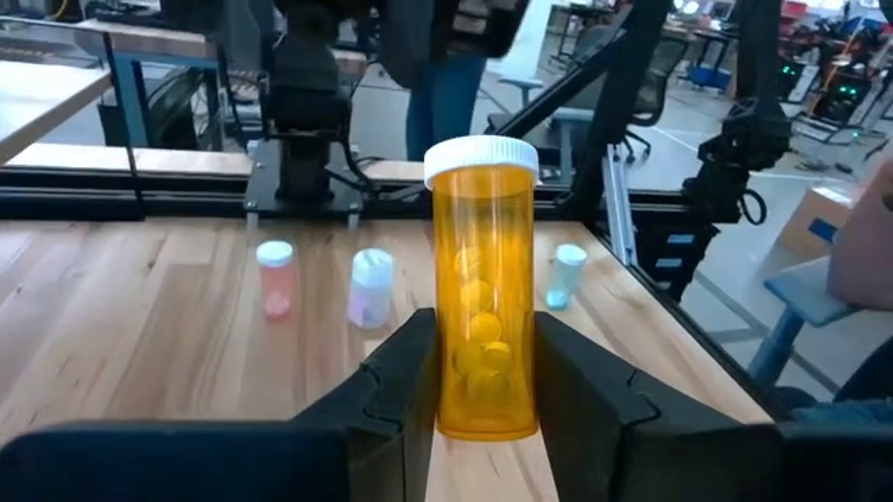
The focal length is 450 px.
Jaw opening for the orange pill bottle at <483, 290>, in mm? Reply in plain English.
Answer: To fit around the orange pill bottle at <483, 290>, the fingers should spread 21mm.
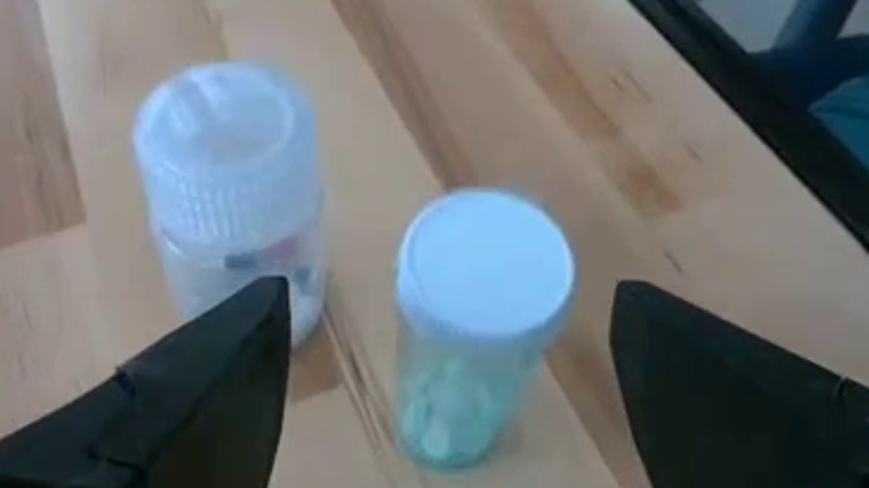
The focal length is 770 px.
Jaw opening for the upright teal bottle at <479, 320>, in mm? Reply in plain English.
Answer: To fit around the upright teal bottle at <479, 320>, the fingers should spread 25mm.
